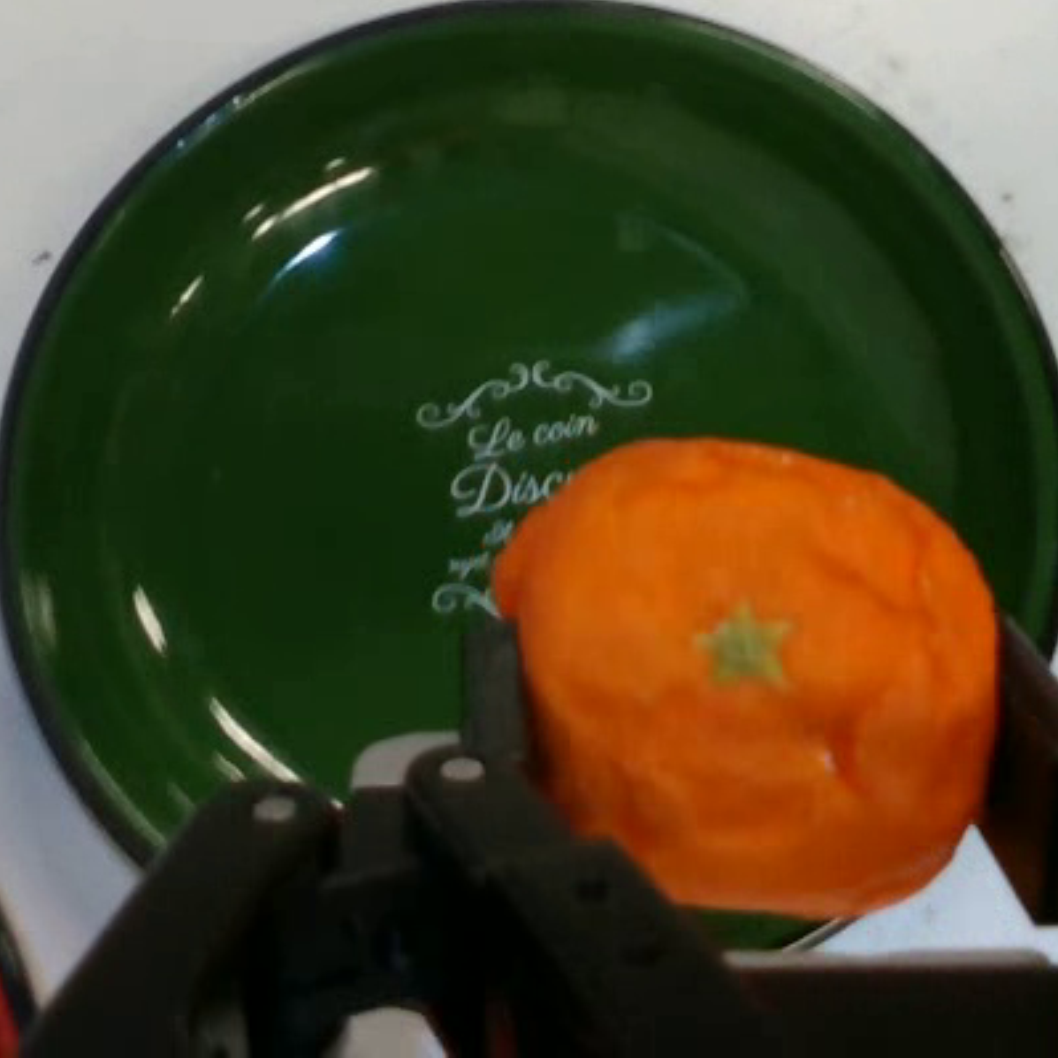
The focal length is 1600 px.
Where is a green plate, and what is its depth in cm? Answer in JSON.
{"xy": [475, 247], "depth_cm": 38.1}
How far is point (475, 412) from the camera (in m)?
0.37
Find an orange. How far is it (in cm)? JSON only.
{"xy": [757, 632], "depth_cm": 15.8}
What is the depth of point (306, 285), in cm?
38.0
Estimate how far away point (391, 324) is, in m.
0.38
